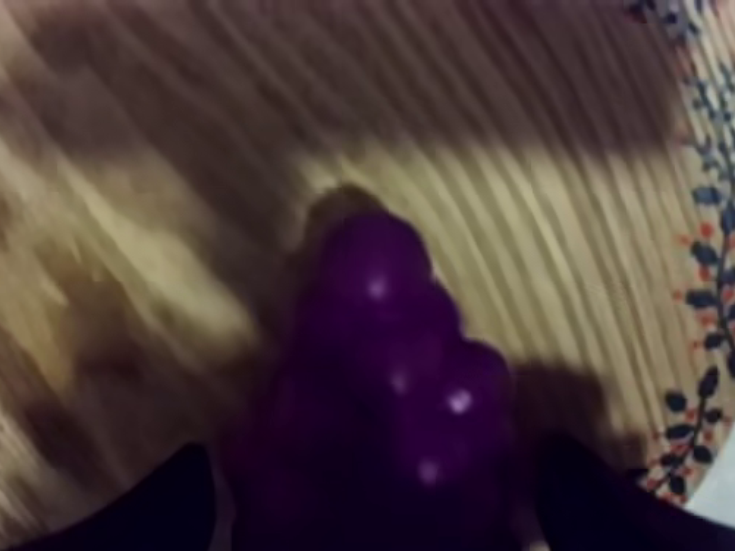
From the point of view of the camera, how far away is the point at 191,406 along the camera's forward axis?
14.5 centimetres

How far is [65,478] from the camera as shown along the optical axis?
0.156 metres

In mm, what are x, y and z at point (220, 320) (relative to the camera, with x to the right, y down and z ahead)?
(-36, 11, 136)

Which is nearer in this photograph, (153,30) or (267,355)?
(153,30)

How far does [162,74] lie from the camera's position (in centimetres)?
11.8

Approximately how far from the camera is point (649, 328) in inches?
5.13

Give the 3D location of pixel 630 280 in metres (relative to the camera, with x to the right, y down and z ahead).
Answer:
(0.063, 0.001, 0.127)

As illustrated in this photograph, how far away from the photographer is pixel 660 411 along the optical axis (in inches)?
5.40

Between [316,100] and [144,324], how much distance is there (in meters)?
0.071

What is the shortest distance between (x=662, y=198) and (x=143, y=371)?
0.139 m

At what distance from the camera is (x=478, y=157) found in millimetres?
121

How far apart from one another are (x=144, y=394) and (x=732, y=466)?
18.2 centimetres

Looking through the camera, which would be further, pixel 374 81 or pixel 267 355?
pixel 267 355

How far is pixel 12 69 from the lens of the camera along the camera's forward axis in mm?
118

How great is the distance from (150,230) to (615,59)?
0.379 ft

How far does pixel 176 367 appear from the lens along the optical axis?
141mm
